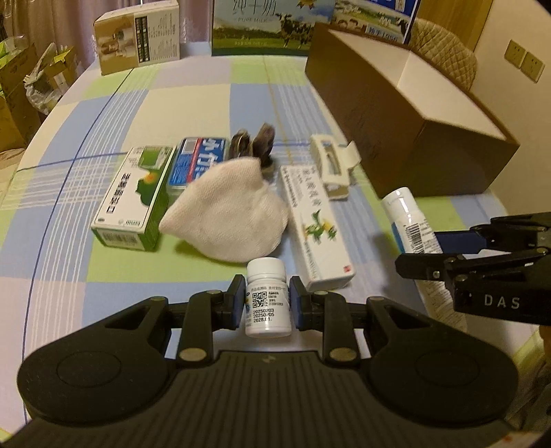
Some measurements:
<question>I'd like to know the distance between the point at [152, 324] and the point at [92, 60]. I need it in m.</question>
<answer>1.63 m</answer>
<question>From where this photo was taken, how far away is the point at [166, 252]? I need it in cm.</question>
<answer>21 cm</answer>
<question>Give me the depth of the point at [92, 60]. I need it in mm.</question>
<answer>987 mm</answer>
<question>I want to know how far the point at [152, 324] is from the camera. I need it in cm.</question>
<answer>7 cm</answer>
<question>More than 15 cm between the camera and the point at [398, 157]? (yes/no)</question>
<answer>Yes</answer>
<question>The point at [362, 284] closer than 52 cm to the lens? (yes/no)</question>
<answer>Yes</answer>
